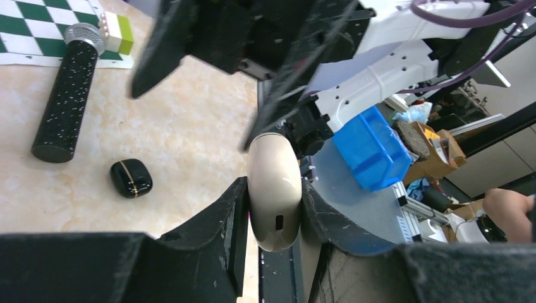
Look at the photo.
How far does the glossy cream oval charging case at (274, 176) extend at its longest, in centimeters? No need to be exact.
5 cm
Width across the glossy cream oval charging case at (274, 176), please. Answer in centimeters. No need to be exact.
2 cm
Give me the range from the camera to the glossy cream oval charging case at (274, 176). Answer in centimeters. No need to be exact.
11 cm
